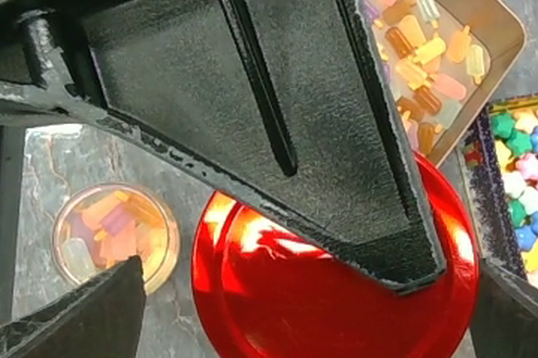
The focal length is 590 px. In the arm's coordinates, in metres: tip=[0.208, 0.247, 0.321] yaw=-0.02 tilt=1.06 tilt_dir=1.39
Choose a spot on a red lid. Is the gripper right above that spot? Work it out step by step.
Red lid: at (307, 330)
Spot straight below the gripper: (305, 279)
Gap right in the picture ≈ -0.005 m
Gap up in the picture ≈ -0.012 m
Picture right, in the arm's axes = (cos(yaw), sin(yaw)) = (cos(-0.02), sin(-0.02)) = (1.000, -0.020)
Picture up, in the arm's axes = (-sin(yaw), cos(yaw)) = (0.020, 1.000)
Move = gap right · picture right + gap up · picture up = -0.005 · (1.000, -0.020) + (-0.012) · (0.020, 1.000) = (-0.005, -0.012) m
New position = tip + move = (0.208, 0.247) + (-0.005, -0.012) = (0.203, 0.235) m
Length of the move = √((-0.005)² + (-0.012)²) = 0.013 m
Lined up (within 0.02 m)? 0.013 < 0.02, so yes
